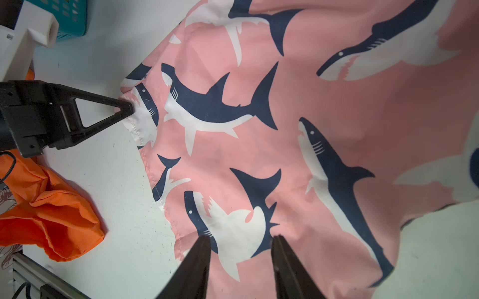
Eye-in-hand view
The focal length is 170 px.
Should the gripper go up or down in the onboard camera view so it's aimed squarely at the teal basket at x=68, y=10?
up
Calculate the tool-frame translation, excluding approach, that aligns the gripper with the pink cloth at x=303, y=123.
right 0.061 meters, up 0.034 meters
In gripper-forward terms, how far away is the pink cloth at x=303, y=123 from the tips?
0.095 meters
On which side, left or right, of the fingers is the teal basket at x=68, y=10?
left
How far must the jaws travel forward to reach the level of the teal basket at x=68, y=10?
0.287 meters
